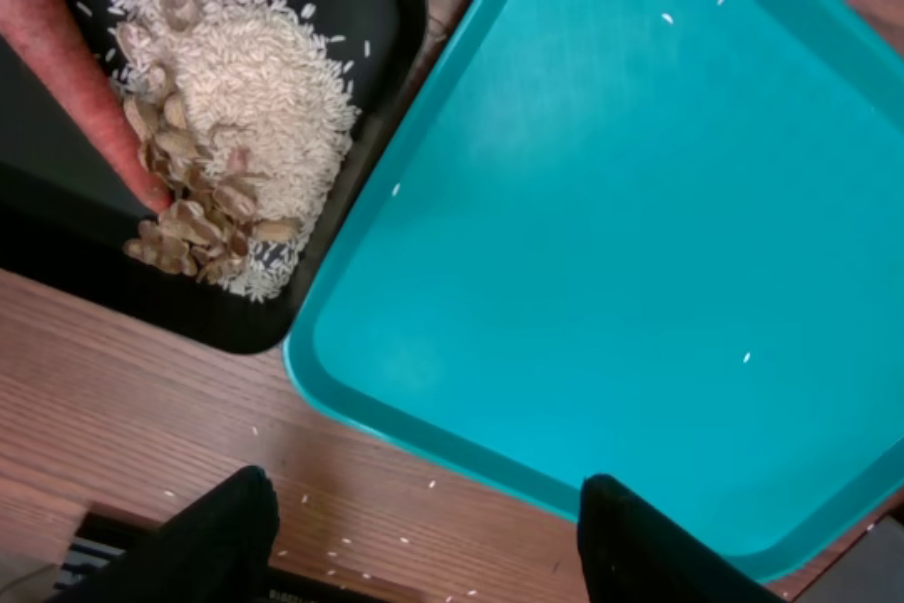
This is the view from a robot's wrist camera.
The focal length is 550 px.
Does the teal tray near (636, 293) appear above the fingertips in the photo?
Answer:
yes
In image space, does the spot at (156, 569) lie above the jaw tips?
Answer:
no
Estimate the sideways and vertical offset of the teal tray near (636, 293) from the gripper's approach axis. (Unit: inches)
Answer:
right 4.6 inches, down 2.2 inches
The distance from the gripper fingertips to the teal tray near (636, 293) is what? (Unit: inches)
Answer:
9.5 inches
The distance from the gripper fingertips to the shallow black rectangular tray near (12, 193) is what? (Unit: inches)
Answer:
10.7 inches
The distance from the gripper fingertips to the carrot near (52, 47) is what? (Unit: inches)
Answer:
9.0 inches
